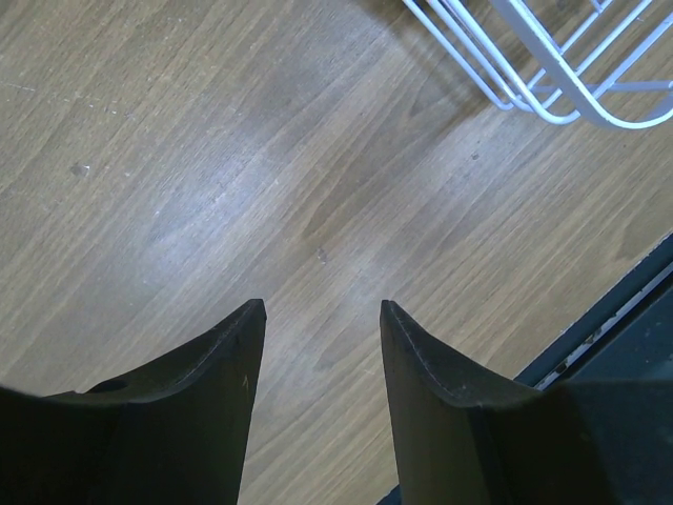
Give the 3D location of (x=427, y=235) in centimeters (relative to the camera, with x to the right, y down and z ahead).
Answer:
(5.7, -1.4, 26.6)

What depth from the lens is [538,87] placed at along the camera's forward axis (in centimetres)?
25.0

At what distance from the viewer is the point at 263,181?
252 millimetres

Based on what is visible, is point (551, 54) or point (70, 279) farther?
point (70, 279)

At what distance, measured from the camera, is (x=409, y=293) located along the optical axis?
0.900 feet

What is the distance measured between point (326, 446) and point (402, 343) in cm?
22.8

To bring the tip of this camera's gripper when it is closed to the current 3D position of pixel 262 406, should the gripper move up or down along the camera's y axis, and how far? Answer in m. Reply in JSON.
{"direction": "down", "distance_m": 0.085}

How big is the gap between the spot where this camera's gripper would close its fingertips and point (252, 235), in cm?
12.3

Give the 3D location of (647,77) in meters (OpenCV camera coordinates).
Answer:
(0.192, -0.112, 0.254)

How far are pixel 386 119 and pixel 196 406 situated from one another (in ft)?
0.696

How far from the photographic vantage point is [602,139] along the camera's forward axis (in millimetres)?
261

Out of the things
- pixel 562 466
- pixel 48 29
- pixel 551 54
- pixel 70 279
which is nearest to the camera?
pixel 562 466

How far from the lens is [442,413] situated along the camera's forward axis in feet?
0.202

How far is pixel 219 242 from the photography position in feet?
0.845

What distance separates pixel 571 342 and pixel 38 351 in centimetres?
36.7

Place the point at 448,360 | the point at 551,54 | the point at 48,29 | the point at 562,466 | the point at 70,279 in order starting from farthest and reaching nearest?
the point at 70,279, the point at 48,29, the point at 551,54, the point at 448,360, the point at 562,466

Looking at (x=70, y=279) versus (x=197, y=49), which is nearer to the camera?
(x=197, y=49)

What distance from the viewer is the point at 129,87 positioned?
0.770 feet

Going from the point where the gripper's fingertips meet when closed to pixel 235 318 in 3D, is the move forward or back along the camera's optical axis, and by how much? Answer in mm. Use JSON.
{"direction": "back", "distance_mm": 26}

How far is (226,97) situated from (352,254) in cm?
12.1

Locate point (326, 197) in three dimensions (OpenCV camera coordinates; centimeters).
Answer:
(-0.8, -3.7, 25.6)

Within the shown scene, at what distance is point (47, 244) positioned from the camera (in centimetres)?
25.0

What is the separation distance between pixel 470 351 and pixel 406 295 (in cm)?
6.4

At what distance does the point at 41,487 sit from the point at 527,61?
0.948 feet

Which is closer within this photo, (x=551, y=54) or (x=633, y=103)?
(x=551, y=54)

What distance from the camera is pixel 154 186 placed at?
24.7 centimetres

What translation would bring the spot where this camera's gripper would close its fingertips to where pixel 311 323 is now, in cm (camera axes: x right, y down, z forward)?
(-1.2, 2.5, 12.5)
